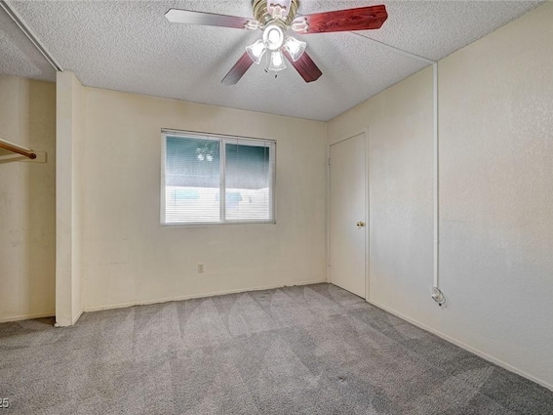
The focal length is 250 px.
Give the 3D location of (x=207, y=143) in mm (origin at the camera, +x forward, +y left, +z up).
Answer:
(3241, 907, 837)

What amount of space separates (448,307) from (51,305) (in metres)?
3.92

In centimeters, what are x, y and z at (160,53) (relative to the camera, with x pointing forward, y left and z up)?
(209, 99, 130)

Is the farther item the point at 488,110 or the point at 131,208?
the point at 131,208

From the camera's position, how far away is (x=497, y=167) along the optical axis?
6.38ft

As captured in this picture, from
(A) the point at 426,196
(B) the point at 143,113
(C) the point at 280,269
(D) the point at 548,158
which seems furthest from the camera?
(C) the point at 280,269

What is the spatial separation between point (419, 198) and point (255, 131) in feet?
7.05

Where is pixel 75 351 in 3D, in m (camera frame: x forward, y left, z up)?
(1.97, 1.63, -1.16)

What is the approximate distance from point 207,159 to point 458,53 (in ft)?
8.92

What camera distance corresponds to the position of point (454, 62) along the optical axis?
2.21 m

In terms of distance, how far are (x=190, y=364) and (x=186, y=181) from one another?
6.66 ft

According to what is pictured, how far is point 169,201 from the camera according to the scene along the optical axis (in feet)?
10.00

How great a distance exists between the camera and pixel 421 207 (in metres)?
2.50

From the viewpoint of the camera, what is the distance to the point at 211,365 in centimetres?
184

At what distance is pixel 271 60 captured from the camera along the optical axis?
5.42 ft

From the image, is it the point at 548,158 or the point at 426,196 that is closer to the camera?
the point at 548,158

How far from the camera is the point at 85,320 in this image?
8.05ft

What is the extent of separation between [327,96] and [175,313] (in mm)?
2994

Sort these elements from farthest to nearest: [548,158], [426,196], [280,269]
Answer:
[280,269] → [426,196] → [548,158]

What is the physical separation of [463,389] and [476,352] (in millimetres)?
528

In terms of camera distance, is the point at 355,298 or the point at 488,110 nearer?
the point at 488,110

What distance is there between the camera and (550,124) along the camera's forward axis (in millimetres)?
1697

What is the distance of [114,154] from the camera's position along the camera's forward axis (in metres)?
2.77
